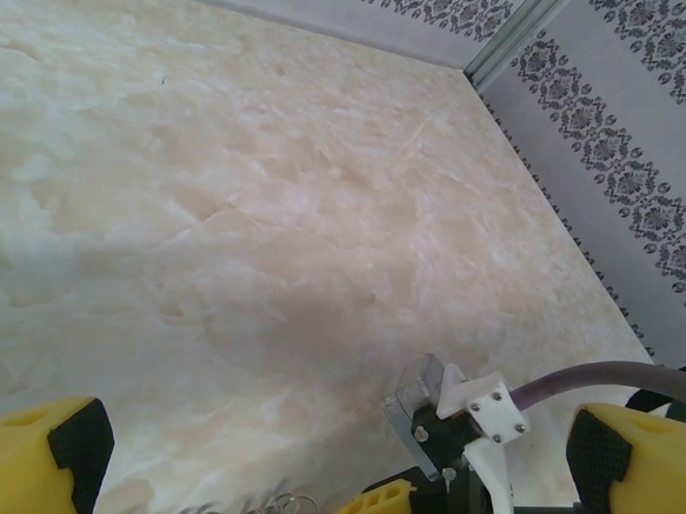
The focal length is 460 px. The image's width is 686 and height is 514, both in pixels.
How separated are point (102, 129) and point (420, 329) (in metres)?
0.281

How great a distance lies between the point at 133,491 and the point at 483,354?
0.950 ft

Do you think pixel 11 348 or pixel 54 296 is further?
pixel 54 296

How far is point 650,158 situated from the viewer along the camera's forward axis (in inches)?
24.42

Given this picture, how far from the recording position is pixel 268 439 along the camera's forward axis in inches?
10.50

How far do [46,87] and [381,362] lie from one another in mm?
304

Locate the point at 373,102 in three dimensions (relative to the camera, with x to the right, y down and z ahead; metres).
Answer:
(0.035, -0.178, 0.533)

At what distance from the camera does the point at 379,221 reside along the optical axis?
1.392 feet

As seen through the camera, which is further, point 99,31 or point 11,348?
point 99,31

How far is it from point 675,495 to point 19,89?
0.380 meters

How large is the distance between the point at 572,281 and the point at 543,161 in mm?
256

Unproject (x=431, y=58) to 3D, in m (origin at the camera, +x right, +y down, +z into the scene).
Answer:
(0.138, -0.312, 0.723)

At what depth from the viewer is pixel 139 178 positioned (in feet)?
1.026

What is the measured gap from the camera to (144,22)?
1.308 ft

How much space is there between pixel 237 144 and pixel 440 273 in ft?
0.704

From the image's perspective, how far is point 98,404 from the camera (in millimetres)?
92

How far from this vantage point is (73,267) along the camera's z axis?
0.848 feet

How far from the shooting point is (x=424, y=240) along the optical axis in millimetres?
444

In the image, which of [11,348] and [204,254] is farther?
[204,254]

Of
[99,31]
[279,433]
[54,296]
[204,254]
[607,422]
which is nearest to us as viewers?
[607,422]

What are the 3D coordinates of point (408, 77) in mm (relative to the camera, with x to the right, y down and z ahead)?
(88, -241, 619)

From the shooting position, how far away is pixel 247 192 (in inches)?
14.10

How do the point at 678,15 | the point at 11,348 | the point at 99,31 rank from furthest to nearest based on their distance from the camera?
1. the point at 678,15
2. the point at 99,31
3. the point at 11,348
